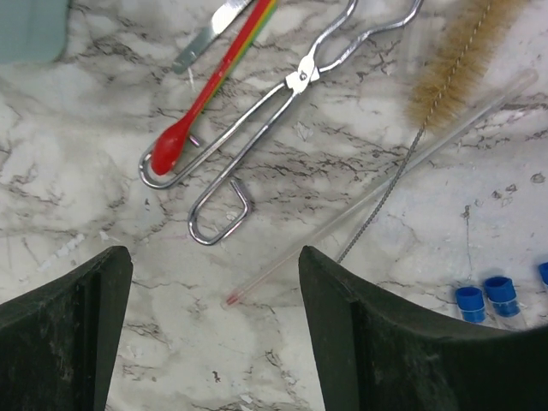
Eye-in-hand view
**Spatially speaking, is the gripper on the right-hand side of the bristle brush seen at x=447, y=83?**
no

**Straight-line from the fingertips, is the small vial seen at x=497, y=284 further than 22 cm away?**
no

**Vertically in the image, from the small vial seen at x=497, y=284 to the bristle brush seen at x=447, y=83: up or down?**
up

